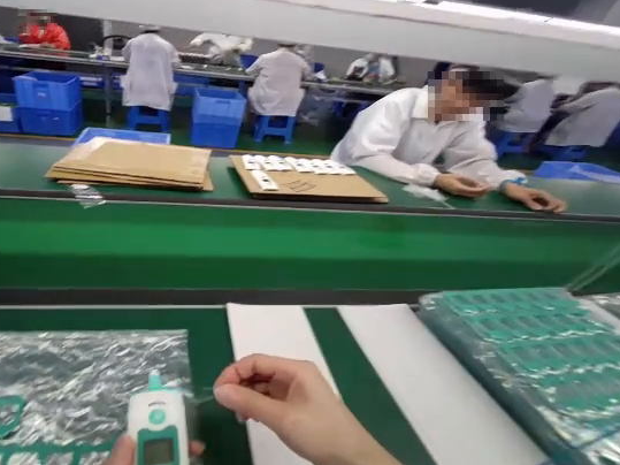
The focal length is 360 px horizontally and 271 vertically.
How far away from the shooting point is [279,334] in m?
0.518

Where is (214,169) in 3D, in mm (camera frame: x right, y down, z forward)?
(-263, -231, 962)

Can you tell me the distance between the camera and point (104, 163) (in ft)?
2.481

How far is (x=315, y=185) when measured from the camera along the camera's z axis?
97.4 cm

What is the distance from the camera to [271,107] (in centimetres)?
303.5

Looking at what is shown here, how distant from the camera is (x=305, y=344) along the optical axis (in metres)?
0.512

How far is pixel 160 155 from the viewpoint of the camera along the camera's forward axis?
868 mm

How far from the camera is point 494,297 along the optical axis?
624 millimetres

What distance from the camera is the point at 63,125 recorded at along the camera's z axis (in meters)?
2.572

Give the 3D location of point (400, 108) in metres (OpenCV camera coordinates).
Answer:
(0.296, -0.559, 1.271)

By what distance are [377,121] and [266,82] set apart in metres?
2.390

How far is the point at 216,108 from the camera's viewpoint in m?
2.870

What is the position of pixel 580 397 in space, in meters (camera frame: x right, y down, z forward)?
(0.266, 0.221, 0.499)

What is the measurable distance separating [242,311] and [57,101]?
10.149 ft

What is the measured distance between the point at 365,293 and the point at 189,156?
0.628 m
